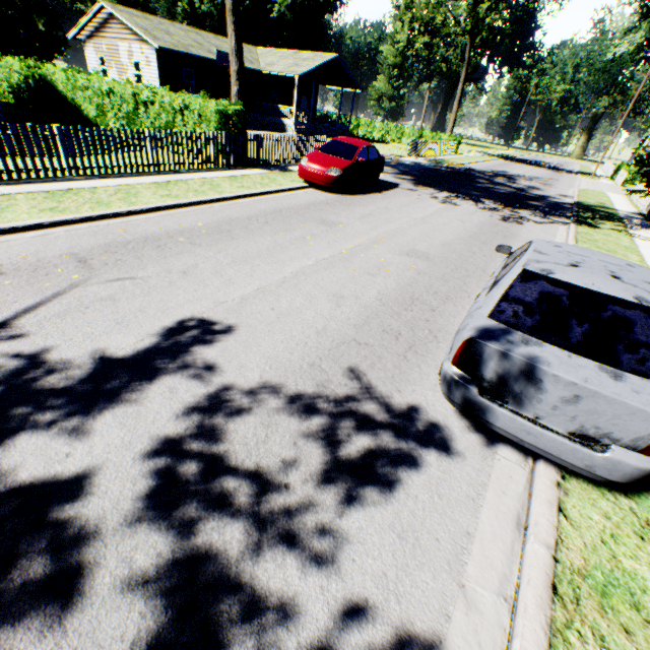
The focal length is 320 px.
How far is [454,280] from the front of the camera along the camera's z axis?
691 centimetres

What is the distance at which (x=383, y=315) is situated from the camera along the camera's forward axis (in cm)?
531

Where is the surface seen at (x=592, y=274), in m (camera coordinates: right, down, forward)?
(2.79, -0.52, 3.39)

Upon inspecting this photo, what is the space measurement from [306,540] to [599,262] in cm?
422

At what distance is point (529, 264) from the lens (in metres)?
3.59

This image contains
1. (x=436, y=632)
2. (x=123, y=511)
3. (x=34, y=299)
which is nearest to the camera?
(x=436, y=632)

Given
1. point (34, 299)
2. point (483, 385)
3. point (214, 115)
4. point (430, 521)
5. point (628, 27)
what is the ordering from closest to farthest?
point (430, 521), point (483, 385), point (34, 299), point (214, 115), point (628, 27)

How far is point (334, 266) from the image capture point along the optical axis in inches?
262

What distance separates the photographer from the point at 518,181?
24.0 metres

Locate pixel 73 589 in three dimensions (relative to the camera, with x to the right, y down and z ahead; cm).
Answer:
(-157, 165, 203)

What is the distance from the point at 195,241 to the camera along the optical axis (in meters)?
6.78

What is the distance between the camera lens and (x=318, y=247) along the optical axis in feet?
24.4

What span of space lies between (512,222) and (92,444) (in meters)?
14.0

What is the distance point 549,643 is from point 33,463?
12.8 ft

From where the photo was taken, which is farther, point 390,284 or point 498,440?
point 390,284

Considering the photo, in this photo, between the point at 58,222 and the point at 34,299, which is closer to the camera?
the point at 34,299

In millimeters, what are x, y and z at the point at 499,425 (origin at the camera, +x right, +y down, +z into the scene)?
(1645, 945, 3070)

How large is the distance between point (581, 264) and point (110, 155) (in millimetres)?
12013

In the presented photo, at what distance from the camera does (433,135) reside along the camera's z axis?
37219mm

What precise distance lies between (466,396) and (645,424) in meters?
1.27

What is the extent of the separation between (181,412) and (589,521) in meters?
3.78

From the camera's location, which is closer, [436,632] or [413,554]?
[436,632]

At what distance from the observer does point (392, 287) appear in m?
6.20
